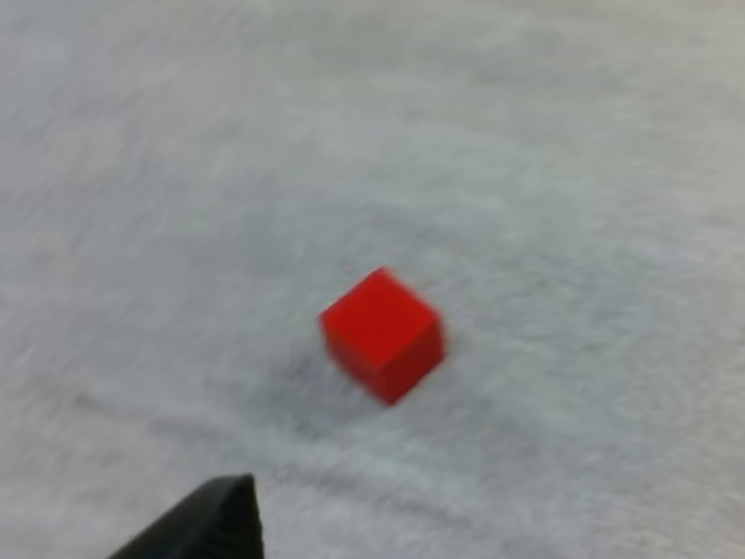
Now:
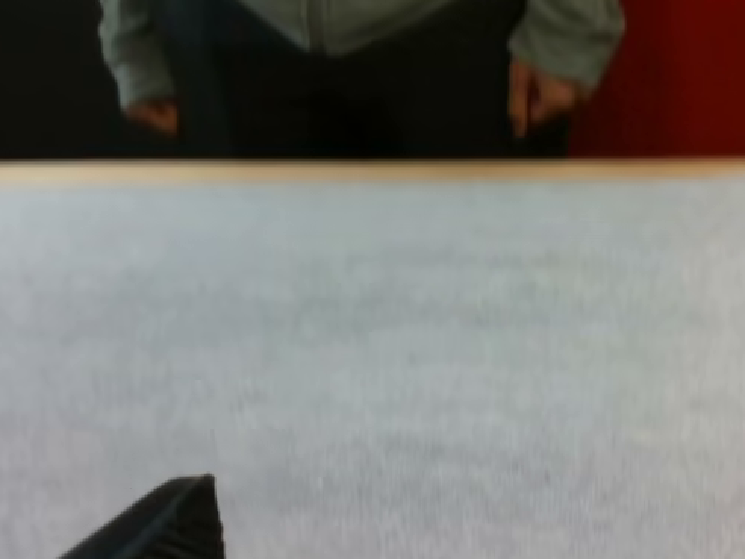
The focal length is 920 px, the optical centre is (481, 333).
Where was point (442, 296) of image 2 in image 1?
[450, 37]
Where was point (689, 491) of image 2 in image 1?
[693, 321]
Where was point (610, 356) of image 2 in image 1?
[632, 145]
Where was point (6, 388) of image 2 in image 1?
out of view
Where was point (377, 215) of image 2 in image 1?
out of view
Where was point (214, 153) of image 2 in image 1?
out of view
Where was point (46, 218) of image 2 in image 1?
out of view
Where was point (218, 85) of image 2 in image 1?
out of view
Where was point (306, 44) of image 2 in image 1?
out of view
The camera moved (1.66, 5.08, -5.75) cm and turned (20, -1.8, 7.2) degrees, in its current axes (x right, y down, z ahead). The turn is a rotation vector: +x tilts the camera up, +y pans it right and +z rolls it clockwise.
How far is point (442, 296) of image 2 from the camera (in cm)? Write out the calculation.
In image 1: (450, 37)
Lens distortion: small
With the camera's turn undone = (450, 37) rotated by (-20, 1.8, -7.2) degrees = (465, 371)
Parallax in y = 371 − 296 = 75 px
Pixels from centre = 371 − 333 = 38 px
Depth = (focal length × move down − pixels from centre × move ahead) ÷ parallax = (920 × 5.08 − 38 × (-5.75)) ÷ 75 = (4673.6 − (-218.5)) ÷ 75 = 4892.1 ÷ 75 = 65.2 cm
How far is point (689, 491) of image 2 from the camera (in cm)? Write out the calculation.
In image 1: (693, 321)
Lens distortion: small
With the camera's turn undone = (693, 321) rotated by (-20, 1.8, -7.2) degrees = (754, 624)
Parallax in y = 624 − 491 = 133 px
Pixels from centre = 624 − 333 = 291 px
Depth = (focal length × move down − pixels from centre × move ahead) ÷ parallax = (920 × 5.08 − 291 × (-5.75)) ÷ 133 = (4673.6 − (-1673.25)) ÷ 133 = 6346.85 ÷ 133 = 47.7 cm
